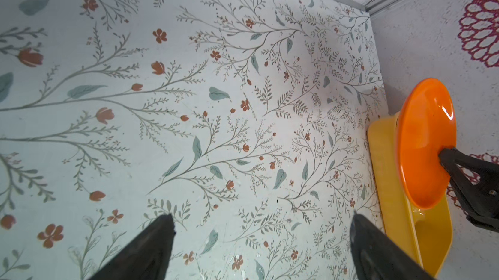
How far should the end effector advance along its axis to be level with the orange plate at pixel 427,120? 16.9 cm.
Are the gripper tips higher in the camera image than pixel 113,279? Yes.
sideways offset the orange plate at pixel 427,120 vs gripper 22.5 cm right.
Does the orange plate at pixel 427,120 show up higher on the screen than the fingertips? Yes.
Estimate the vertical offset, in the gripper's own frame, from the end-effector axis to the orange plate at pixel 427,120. 4.3 cm down.
